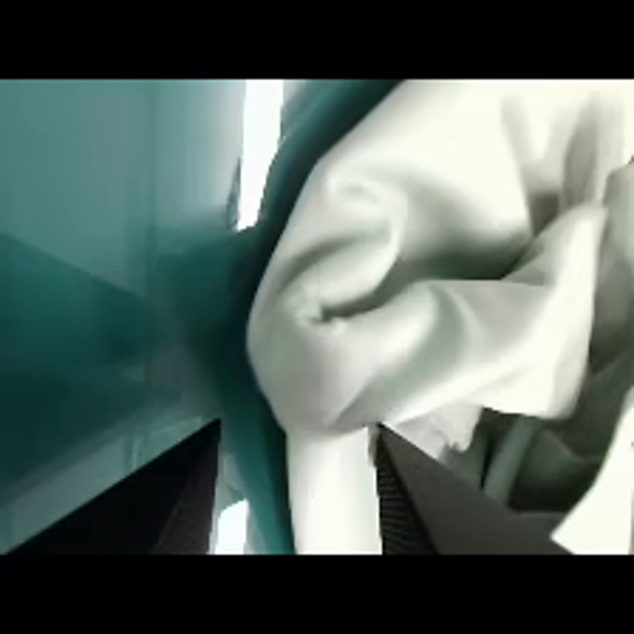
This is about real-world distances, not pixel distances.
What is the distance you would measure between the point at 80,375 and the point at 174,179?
48 mm

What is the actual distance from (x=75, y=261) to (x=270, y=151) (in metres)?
0.056

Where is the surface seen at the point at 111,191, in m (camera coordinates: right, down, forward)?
(-0.038, -0.029, 0.142)

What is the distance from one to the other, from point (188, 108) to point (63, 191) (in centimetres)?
3.3

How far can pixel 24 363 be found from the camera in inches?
5.59

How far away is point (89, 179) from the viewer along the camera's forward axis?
0.138 meters

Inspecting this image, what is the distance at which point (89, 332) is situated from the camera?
15.0cm

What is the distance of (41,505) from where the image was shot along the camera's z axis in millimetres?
157

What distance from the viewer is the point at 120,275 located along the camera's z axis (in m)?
0.151

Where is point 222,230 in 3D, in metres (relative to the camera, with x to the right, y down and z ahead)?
(-0.018, -0.024, 0.166)

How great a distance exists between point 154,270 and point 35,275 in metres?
0.028

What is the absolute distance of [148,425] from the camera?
171mm

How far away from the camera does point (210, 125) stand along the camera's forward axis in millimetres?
154

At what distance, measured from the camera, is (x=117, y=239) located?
147mm

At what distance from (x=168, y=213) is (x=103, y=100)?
0.029 m

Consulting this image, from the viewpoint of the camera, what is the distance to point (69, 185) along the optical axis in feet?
0.444

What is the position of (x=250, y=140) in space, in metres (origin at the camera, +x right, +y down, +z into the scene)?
(-0.011, -0.045, 0.163)

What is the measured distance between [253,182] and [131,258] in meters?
0.037
